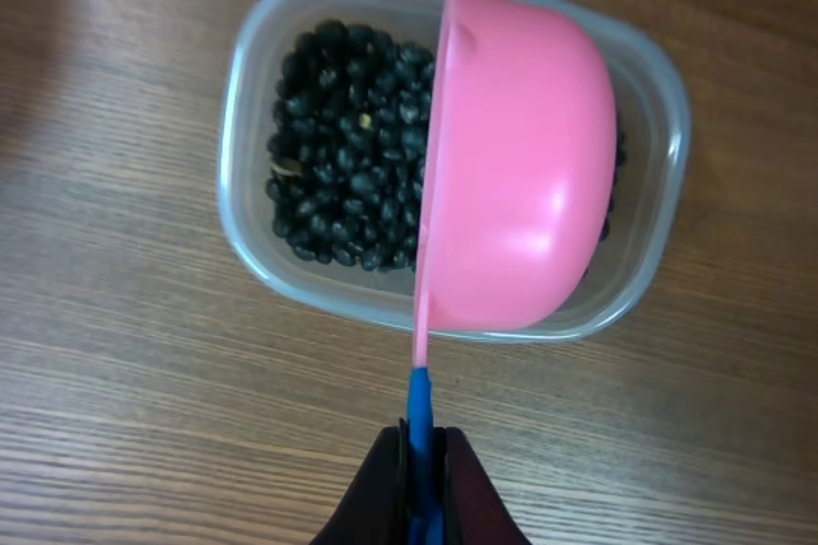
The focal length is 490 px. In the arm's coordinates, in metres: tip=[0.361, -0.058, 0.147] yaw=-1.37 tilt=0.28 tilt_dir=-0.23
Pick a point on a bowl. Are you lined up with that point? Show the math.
Bowl: at (365, 295)
Going straight down, the gripper lands at: (397, 328)
Error right in the picture ~ -0.011 m
Error up in the picture ~ 0.010 m
Picture right, in the arm's axes = (cos(yaw), sin(yaw)) = (cos(-1.37), sin(-1.37)) = (0.199, -0.980)
Picture up, in the arm's axes = (-sin(yaw), cos(yaw)) = (0.980, 0.199)
Move = error right * picture right + error up * picture up = -0.011 * (0.199, -0.980) + 0.010 * (0.980, 0.199) = (0.008, 0.013) m
New position = tip + move = (0.361, -0.058) + (0.008, 0.013) = (0.369, -0.045) m
Distance to move = sqrt(0.008**2 + 0.013**2) = 0.015 m
Lined up (within 0.02 m)? 0.015 < 0.02, so yes
